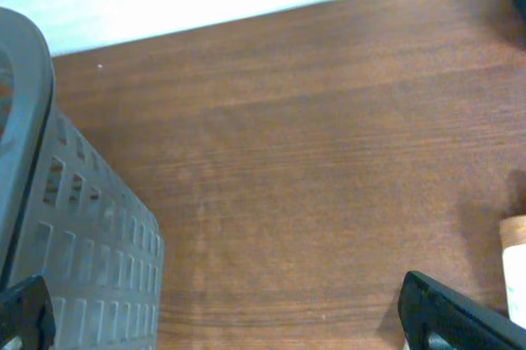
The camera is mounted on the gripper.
Input: how far is the grey basket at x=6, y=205 in front of gripper along the direction its pointing
Output: The approach depth from the fingertips to the grey basket is about 0.049 meters.
Input: how far sideways is the grey basket from the tool tip
Output: Centering the tool tip on the grey basket calls for a sideways translation of 0.088 meters to the left.
